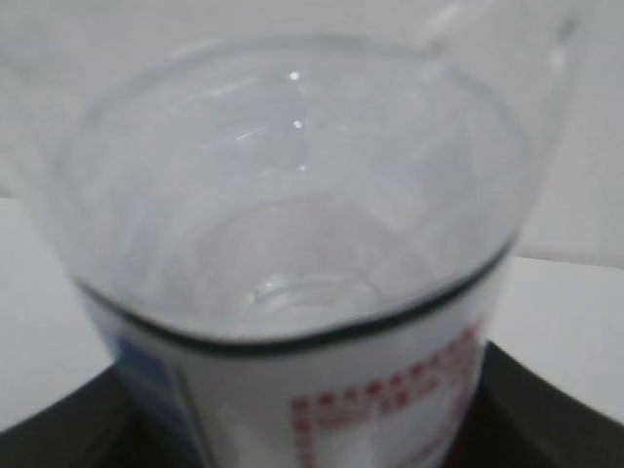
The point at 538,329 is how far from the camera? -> 389 mm.
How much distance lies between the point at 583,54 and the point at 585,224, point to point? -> 164 mm.
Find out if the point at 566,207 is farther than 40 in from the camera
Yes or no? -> No.
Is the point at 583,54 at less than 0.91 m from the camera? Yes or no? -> Yes.
